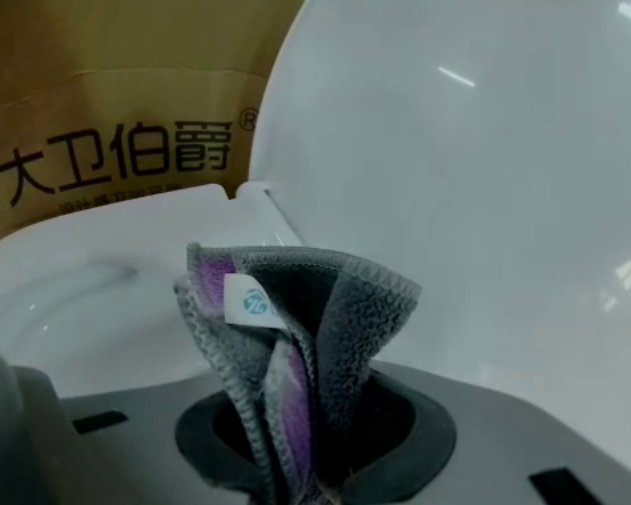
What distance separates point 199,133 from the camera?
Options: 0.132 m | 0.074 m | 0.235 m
0.235 m
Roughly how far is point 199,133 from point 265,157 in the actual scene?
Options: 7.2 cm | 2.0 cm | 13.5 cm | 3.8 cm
13.5 cm
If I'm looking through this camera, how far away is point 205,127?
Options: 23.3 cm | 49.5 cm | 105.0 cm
23.3 cm
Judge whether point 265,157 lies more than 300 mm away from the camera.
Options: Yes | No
No
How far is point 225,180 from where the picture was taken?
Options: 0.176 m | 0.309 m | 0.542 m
0.309 m
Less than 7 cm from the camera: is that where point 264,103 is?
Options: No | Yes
No
